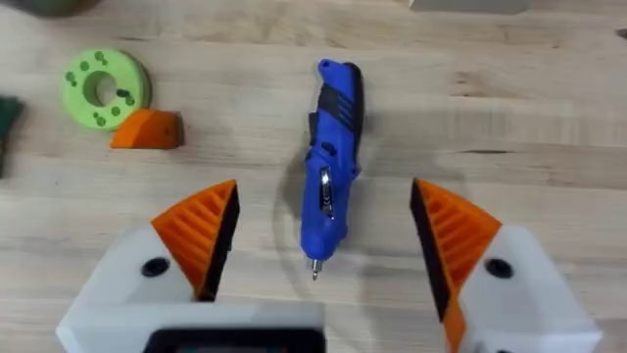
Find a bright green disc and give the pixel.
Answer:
(103,88)

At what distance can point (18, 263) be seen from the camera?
0.414 metres

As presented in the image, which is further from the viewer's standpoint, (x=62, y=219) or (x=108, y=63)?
(x=62, y=219)

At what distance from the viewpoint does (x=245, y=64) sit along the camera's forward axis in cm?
39.2

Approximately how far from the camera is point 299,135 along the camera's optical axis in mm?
394

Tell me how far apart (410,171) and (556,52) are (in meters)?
0.198

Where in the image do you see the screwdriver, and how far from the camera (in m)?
[328,167], 0.353 m

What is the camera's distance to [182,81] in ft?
1.297

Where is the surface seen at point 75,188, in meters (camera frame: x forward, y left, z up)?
(0.406, 0.274, -0.021)

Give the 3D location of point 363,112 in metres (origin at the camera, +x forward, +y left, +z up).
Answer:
(0.370, -0.048, 0.060)

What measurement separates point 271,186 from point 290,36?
0.165 meters

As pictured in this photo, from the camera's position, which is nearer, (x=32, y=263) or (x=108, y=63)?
(x=108, y=63)

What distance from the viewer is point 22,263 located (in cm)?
41.4

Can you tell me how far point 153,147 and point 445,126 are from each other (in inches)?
11.88

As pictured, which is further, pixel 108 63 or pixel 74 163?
pixel 74 163

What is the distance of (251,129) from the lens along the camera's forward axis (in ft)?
1.297

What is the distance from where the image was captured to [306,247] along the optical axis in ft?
1.184

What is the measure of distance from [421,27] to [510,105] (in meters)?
0.127

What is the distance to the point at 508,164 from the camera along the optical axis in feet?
1.272
